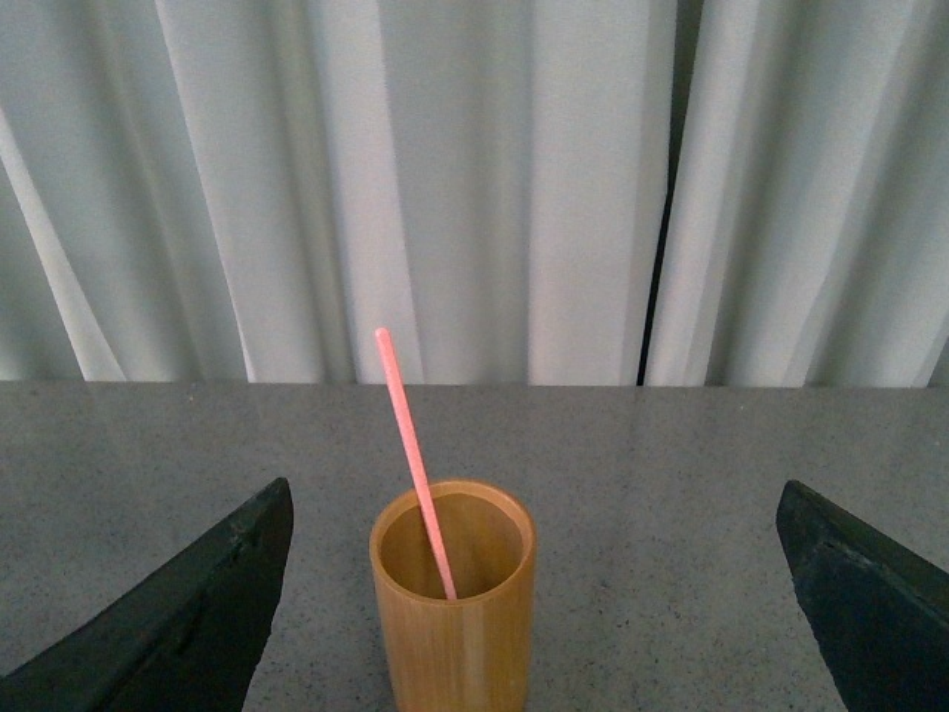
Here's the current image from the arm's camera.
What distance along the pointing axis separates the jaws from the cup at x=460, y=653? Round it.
9 centimeters.
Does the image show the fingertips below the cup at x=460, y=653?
No.
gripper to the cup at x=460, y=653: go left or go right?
Left.
